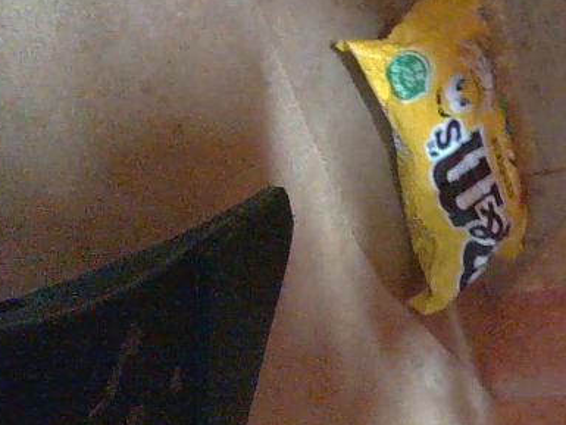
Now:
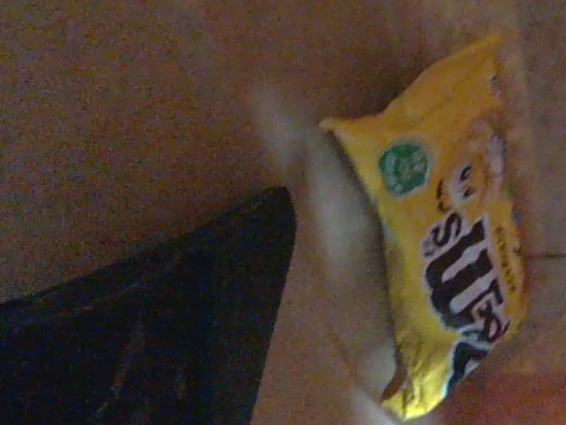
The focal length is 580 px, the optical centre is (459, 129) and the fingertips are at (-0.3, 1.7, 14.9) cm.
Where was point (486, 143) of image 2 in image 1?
[476, 61]
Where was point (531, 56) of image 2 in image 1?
out of view
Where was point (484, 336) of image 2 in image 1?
[488, 232]
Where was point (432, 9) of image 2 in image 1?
out of view
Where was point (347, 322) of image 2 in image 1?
[370, 221]
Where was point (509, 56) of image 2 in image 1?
out of view
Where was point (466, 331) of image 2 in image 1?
[472, 228]
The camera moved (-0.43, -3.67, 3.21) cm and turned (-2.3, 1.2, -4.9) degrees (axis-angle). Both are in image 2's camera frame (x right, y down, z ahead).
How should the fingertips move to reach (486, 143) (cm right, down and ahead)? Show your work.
In image 1: (476, 61)
Lens distortion: small
With the camera's turn undone = (476, 61) rotated by (2.3, -1.2, 4.9) degrees = (471, 39)
Shift in y = 39 − 143 = -104 px
Pixels from centre = 39 − 129 = -90 px
Depth = (focal length × move down − pixels from centre × move ahead) / shift = (580 × (-3.67) − (-90) × 3.21) / (-104) = (-2128.6 − (-288.9)) / (-104) = -1839.7 / (-104) = 17.7 cm
Right of the camera = (x − centre x) × depth / focal length = (486 − 459) × 17.7 / 580 = 0.8 cm
Down from the camera = (y − centre y) × depth / focal length = (143 − 129) × 17.7 / 580 = 0.4 cm
From the fingertips = (right, down, depth) − fingertips = (0.8, 0.4, 17.7) − (-0.3, 1.7, 14.9) = (1.1, -1.3, 2.8) cm
If I closed now, would that point be between the fingertips? no
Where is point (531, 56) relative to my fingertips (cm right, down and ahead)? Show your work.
In image 1: out of view, so can't triangulate
Depth by eye ≈ 17.9 cm
Right of the camera = (x − centre x) × depth / focal length = (531 − 459) × 17.9 / 580 = 2.2 cm
Down from the camera = (y − centre y) × depth / focal length = (56 − 129) × 17.9 / 580 = -2.3 cm
From the fingertips = (right, down, depth) − fingertips = (2.2, -2.3, 17.9) − (-0.3, 1.7, 14.9) = (2.5, -4.0, 3.0) cm
If I closed now, would that point be between the fingertips? no
